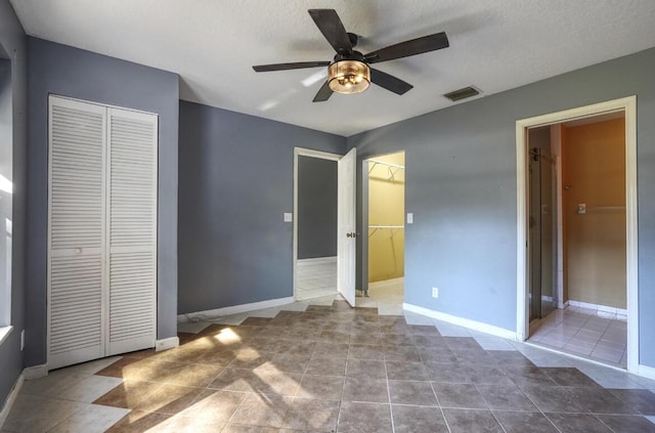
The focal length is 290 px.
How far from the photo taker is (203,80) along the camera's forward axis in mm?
2746

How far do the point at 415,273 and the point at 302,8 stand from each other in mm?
3024

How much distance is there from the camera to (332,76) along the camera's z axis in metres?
1.92

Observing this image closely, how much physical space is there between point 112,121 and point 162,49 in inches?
28.0

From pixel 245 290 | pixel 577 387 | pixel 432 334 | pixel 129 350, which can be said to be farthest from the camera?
pixel 245 290

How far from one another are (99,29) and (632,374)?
4.59 meters

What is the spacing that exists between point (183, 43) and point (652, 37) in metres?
3.31

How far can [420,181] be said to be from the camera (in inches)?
143

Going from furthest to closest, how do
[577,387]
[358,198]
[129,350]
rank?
[358,198] > [129,350] > [577,387]

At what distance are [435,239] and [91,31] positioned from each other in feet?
11.8

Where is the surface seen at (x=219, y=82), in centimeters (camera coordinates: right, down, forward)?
(-103, -128, 278)

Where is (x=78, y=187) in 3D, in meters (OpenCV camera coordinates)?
(-1.93, -0.22, 2.26)

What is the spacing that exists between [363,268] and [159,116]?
3.24m

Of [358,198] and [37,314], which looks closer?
[37,314]

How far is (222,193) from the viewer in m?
3.49

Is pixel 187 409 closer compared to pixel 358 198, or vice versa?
pixel 187 409

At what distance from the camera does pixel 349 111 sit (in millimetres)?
3455

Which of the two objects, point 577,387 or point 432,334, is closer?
point 577,387

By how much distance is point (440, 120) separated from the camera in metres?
3.42

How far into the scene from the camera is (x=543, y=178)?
3551mm

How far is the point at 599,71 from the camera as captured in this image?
92.7 inches

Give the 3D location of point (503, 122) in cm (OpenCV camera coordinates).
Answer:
(175, -94, 291)

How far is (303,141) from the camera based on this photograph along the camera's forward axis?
13.7 ft
